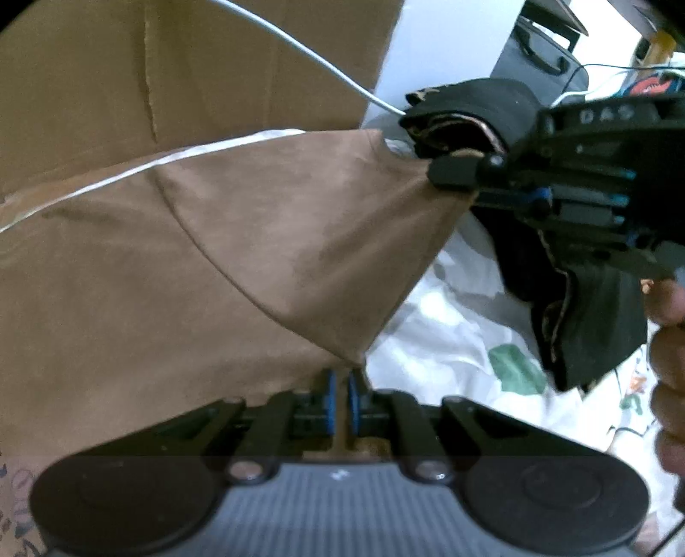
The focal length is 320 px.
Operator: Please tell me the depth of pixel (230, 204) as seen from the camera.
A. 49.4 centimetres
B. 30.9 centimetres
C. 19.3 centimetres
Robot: C.
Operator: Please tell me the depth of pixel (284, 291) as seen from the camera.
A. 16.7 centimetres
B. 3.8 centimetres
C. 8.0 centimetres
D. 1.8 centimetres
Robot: A.
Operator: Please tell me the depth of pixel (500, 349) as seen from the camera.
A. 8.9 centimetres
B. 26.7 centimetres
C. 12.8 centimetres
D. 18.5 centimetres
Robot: D.
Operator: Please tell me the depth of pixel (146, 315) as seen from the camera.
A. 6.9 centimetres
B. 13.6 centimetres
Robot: B.
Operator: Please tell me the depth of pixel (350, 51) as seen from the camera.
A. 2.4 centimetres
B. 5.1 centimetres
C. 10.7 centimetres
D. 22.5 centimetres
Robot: D.
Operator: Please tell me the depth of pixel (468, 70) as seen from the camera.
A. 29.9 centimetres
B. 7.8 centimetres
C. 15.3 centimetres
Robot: A.
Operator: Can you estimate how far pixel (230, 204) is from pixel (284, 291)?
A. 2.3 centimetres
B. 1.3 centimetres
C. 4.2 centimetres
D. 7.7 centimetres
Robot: D.
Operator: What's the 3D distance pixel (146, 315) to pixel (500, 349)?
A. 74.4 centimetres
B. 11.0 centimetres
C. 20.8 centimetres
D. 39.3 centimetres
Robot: C.
